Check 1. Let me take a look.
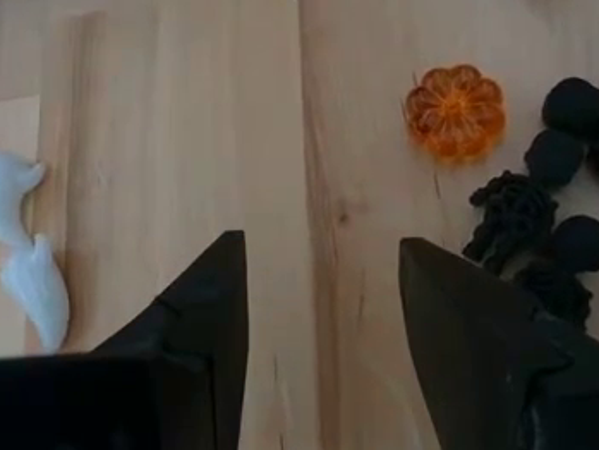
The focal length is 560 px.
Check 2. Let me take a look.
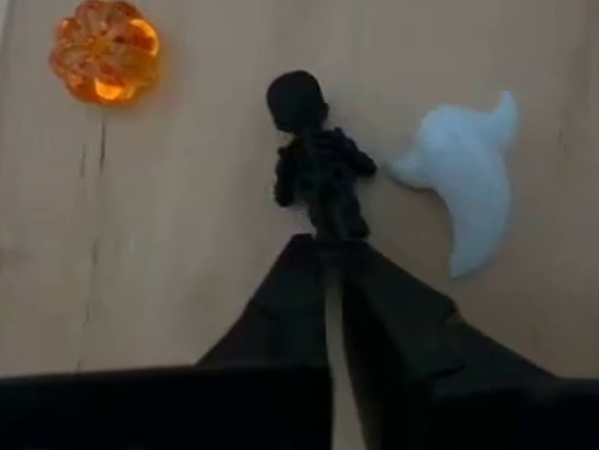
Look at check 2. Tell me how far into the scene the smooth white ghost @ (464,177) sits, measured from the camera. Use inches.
4.3

